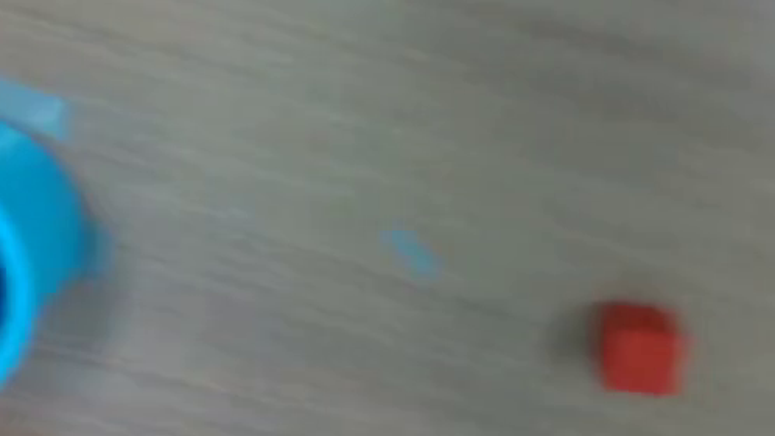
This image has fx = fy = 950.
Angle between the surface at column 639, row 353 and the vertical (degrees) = 89
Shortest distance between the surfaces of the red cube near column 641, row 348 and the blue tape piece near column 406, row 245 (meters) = 0.064
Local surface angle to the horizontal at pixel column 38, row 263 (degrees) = 83
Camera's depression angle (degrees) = 70
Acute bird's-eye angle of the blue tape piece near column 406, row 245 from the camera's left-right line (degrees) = 47
